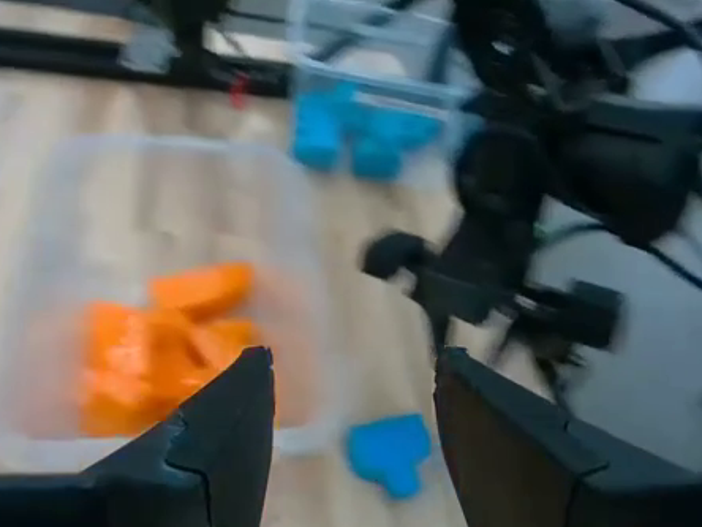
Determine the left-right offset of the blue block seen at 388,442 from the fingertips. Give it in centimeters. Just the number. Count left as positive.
-5.2
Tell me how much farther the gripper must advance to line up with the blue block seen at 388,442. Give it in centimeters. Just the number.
24.6
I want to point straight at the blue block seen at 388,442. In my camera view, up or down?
down
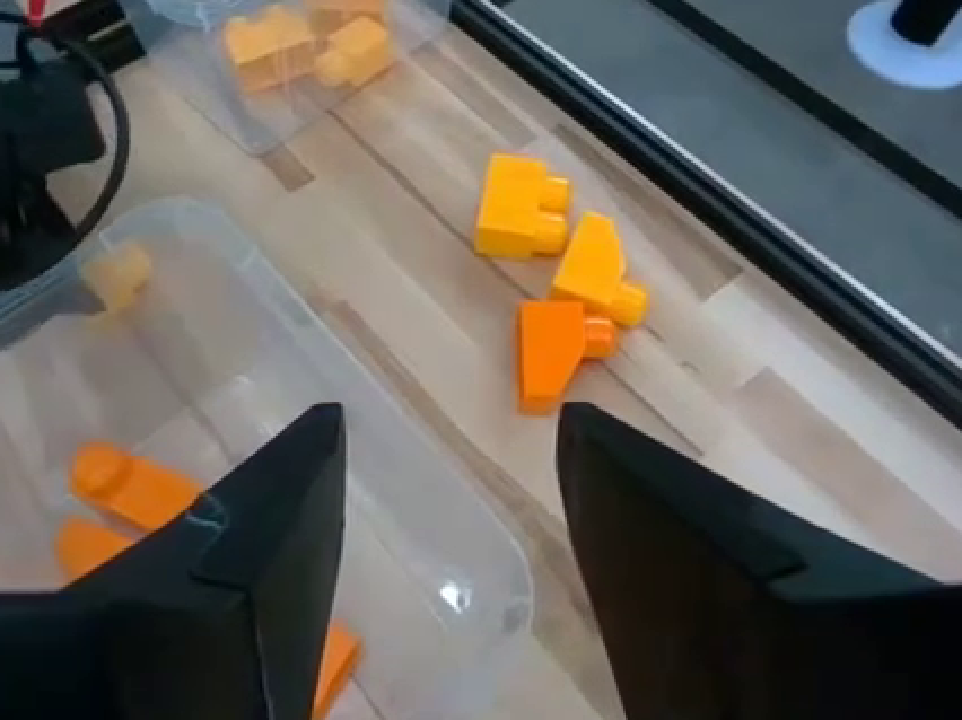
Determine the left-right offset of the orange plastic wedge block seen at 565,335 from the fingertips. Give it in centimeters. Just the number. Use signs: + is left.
-8.7
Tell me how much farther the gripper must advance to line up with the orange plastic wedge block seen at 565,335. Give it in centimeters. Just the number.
30.8
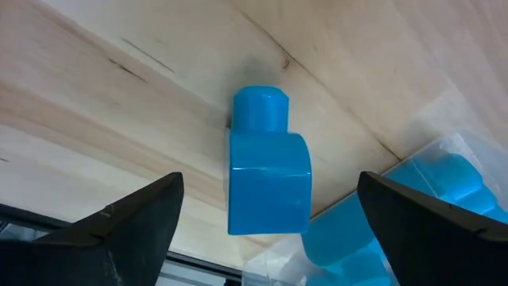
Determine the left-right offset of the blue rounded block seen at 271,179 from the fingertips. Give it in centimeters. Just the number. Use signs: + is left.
+0.4
